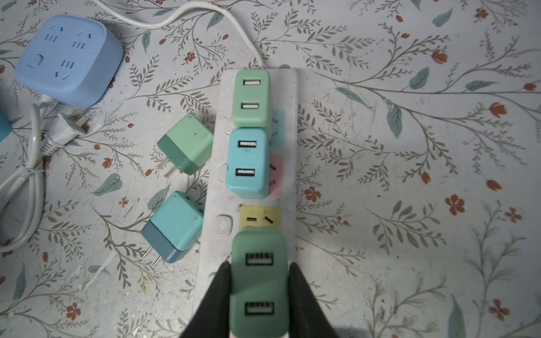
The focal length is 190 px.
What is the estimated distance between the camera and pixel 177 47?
0.245 meters

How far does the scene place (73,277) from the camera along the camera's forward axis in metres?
0.189

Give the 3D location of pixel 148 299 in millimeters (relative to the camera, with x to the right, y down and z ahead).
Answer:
(-105, 119, 178)

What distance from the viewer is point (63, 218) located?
0.204 metres

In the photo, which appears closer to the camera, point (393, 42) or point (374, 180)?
point (374, 180)

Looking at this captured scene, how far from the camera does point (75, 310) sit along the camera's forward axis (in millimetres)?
182

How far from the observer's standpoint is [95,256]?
0.192 meters

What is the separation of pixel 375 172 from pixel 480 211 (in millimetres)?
92

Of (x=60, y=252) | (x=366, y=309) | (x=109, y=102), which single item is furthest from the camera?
(x=109, y=102)

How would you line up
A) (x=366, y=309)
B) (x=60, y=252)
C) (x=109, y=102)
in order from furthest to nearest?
(x=109, y=102)
(x=60, y=252)
(x=366, y=309)

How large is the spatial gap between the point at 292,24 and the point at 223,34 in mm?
89

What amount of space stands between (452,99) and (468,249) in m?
0.137

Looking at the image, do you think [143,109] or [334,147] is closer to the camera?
[334,147]

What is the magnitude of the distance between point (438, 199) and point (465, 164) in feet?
0.140

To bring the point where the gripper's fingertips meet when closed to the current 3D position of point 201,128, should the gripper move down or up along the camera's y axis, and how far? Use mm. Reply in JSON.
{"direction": "up", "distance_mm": 83}

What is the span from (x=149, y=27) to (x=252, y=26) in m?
0.138

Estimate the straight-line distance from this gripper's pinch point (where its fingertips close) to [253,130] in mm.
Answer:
79

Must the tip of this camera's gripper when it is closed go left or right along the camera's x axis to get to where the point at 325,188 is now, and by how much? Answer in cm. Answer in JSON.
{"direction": "right", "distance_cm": 6.5}

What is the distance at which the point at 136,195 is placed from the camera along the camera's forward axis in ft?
0.666

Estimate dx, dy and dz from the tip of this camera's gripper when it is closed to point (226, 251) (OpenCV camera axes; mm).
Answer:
(-26, 15, 58)

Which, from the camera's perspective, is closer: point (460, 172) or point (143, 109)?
point (460, 172)

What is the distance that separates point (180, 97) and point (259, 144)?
15.2 centimetres

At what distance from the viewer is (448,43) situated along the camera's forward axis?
0.211m

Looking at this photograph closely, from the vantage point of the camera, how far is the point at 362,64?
0.215 meters

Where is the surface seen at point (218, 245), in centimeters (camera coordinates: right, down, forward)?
(-3.4, 6.2, 15.5)

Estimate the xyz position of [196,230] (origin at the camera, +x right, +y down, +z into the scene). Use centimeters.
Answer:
(-5.6, 5.4, 16.6)

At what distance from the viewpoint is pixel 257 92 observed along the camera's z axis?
5.20 inches
